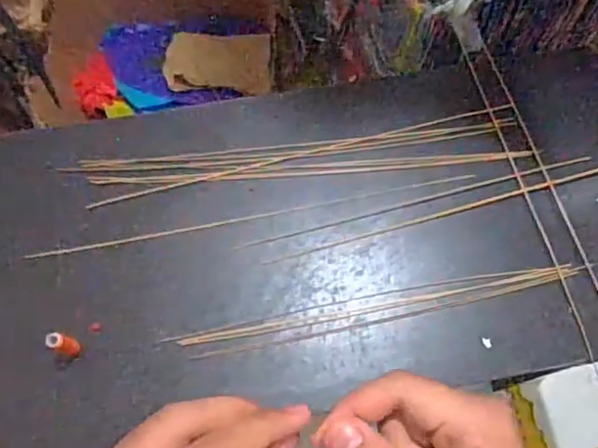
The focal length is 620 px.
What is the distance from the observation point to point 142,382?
67.6 cm

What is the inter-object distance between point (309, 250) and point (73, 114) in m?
0.990

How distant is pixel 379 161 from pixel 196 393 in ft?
1.135

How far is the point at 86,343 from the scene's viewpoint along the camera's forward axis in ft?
2.277

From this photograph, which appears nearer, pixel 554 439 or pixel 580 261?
pixel 580 261

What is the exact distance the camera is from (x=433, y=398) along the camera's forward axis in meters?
0.277

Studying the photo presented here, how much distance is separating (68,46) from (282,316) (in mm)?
1129

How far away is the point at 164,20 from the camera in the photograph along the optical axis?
161.0 cm

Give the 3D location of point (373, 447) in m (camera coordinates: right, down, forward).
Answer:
(0.032, 0.097, 0.262)

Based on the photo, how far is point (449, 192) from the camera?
29.58 inches

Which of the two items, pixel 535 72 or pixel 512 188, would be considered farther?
pixel 535 72

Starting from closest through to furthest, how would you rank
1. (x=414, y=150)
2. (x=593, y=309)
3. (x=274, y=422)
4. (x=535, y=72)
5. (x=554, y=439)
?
(x=274, y=422)
(x=593, y=309)
(x=414, y=150)
(x=535, y=72)
(x=554, y=439)

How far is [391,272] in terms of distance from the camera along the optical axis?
0.719 m

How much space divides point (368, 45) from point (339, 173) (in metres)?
0.434

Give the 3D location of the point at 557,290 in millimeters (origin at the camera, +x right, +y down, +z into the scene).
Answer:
(299, 77, 698)

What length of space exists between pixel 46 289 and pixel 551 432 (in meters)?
1.117

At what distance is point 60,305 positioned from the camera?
2.325ft

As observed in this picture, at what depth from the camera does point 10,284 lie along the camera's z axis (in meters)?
0.710

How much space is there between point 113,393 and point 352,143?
1.321 ft

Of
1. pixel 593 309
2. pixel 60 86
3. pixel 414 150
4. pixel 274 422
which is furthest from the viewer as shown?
pixel 60 86

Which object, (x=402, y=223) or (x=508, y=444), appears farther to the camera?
(x=402, y=223)

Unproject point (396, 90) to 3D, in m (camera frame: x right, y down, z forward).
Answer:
(0.160, -0.218, 1.015)

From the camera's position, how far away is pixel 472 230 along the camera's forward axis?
0.739m
